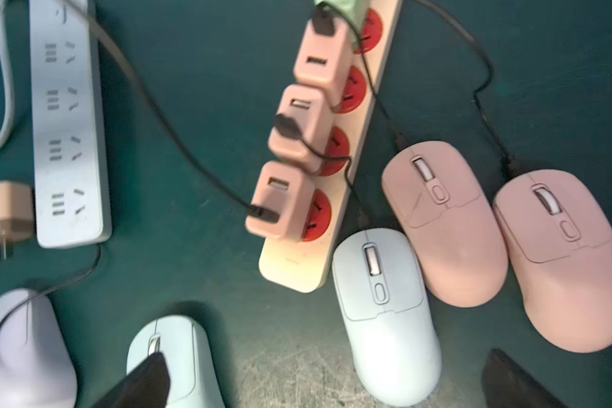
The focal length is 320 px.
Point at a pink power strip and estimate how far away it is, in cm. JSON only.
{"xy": [292, 266], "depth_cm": 22.7}
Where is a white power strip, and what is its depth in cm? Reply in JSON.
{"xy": [69, 123], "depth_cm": 27.1}
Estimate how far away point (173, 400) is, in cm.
21.7
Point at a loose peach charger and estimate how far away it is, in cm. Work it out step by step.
Pixel: (0, 213)
Edges: (0, 181), (0, 258)
Apparent size = 258 - 181 = 77 px
Actual size ~ 6.6 cm
Distance = focal length * actual size / apparent size = 320 * 6.6 / 77 = 27.4 cm
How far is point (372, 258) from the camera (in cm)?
21.9
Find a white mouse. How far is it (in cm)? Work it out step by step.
Pixel: (384, 315)
Edges: (346, 328), (429, 307)
Apparent size = sqrt((429 - 346)**2 + (328 - 307)**2) = 86 px
Actual size ~ 5.6 cm
Distance = focal length * actual size / apparent size = 320 * 5.6 / 86 = 20.8 cm
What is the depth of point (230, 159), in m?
0.278
